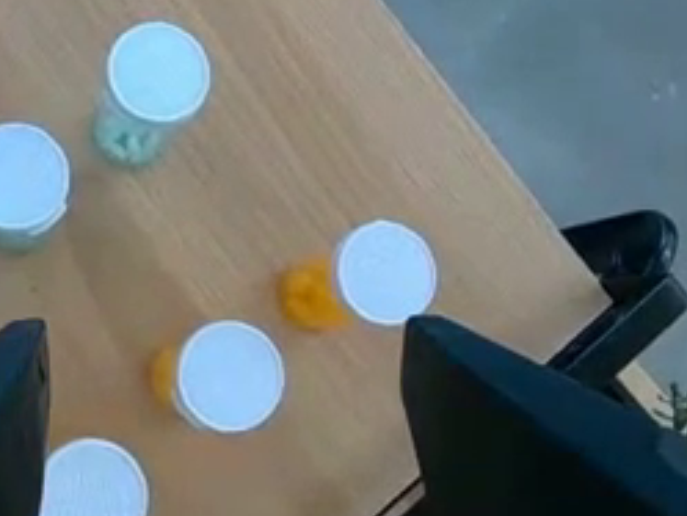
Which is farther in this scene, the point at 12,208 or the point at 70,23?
the point at 70,23

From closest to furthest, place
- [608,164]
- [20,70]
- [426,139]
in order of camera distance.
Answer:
[20,70], [426,139], [608,164]

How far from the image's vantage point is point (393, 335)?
0.298 m

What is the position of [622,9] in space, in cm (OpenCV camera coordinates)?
(45.8, -42.3, 161.4)

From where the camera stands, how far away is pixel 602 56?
5.210ft

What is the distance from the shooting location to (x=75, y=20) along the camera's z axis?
271 millimetres

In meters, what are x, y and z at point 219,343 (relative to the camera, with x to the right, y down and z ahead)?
(-0.030, 0.021, 0.216)

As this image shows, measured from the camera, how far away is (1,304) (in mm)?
255

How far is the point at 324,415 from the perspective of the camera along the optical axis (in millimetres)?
287

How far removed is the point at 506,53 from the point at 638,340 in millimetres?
1284

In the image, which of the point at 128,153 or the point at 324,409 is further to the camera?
the point at 324,409

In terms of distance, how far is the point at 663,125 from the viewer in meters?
1.616

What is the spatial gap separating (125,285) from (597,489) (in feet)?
0.694

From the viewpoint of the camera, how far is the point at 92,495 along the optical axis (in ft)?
0.657

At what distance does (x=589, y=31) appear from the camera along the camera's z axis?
62.32 inches

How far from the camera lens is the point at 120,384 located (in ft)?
0.870

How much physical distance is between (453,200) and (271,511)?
0.117 m

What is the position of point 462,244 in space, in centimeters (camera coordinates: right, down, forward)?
(3.7, -0.5, 31.0)

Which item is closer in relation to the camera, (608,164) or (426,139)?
(426,139)

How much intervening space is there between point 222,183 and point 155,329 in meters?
0.051

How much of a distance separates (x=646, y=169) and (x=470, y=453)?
158.0 centimetres

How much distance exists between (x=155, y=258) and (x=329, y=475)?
3.38 inches

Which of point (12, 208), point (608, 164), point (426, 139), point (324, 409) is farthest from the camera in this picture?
point (608, 164)
